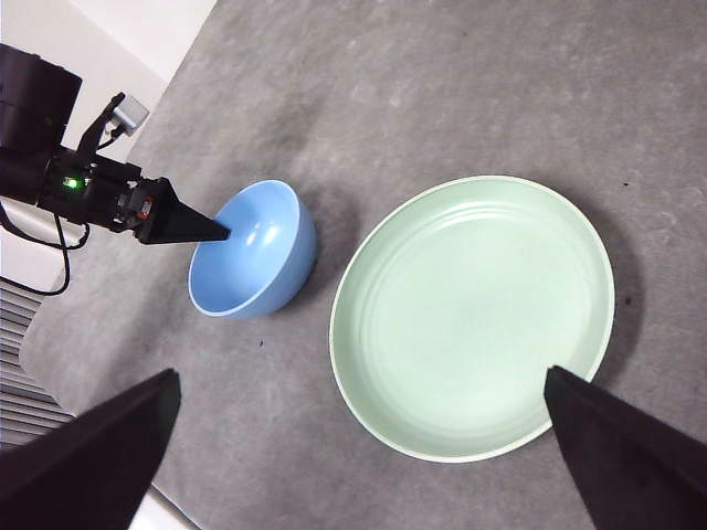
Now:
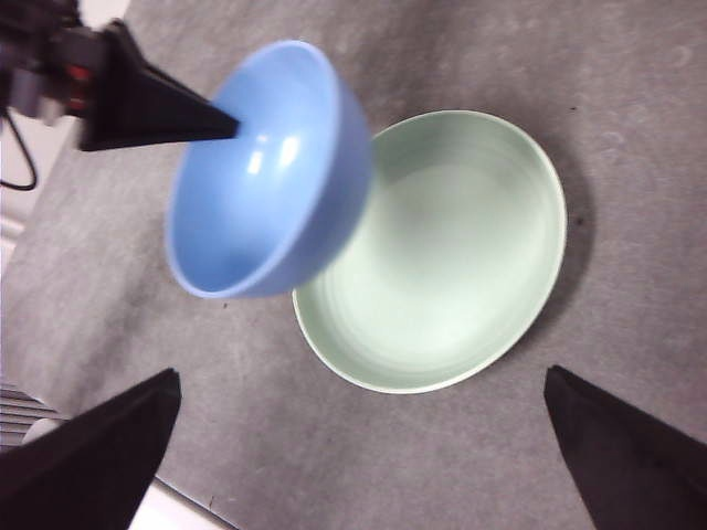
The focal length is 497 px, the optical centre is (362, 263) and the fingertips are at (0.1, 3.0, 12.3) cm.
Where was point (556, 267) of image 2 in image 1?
[602, 347]
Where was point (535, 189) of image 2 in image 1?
[581, 260]
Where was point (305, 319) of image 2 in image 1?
[339, 368]
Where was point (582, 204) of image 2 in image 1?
[631, 283]
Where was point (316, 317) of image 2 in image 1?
[351, 368]
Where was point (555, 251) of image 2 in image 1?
[601, 330]
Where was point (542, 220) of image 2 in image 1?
[589, 292]
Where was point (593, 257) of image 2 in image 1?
[641, 340]
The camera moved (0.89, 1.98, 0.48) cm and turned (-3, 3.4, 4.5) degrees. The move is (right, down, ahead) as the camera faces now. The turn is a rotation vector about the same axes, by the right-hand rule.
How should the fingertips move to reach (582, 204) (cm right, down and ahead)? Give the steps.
Same point in image 1: (631, 283)
Lens distortion: small
Without the rotation = (631, 283) rotated by (3, -3.4, -4.5) degrees = (594, 237)
Disparity in y = 237 − 204 = 33 px
Pixels from centre = 237 − 263 = -26 px
Depth = (focal length × move down − pixels from centre × move ahead) / disparity = (497 × 1.98 − (-26) × 0.48) / 33 = (984.06 − (-12.48)) / 33 = 996.54 / 33 = 30.2 cm
Right of the camera = (x − centre x) × depth / focal length = (582 − 362) × 30.2 / 497 = 13.4 cm
Down from the camera = (y − centre y) × depth / focal length = (204 − 263) × 30.2 / 497 = -3.6 cm
From the fingertips = (right, down, depth) − fingertips = (13.4, -3.6, 30.2) − (0.1, 3.0, 12.3) = (13.3, -6.6, 17.9) cm
Between the fingers? no
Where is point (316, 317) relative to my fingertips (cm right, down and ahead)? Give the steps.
Same point in image 1: (351, 368)
Lens distortion: small
Without the rotation = (351, 368) rotated by (3, -3.4, -4.5) degrees = (329, 343)
Disparity in y = 343 − 317 = 26 px
Pixels from centre = 343 − 263 = 80 px
Depth = (focal length × move down − pixels from centre × move ahead) / disparity = (497 × 1.98 − 80 × 0.48) / 26 = (984.06 − 38.4) / 26 = 945.66 / 26 = 36.4 cm
Right of the camera = (x − centre x) × depth / focal length = (316 − 362) × 36.4 / 497 = -3.4 cm
Down from the camera = (y − centre y) × depth / focal length = (317 − 263) × 36.4 / 497 = 4.0 cm
From the fingertips = (right, down, depth) − fingertips = (-3.4, 4.0, 36.4) − (0.1, 3.0, 12.3) = (-3.5, 1.0, 24.1) cm
Between the fingers? no
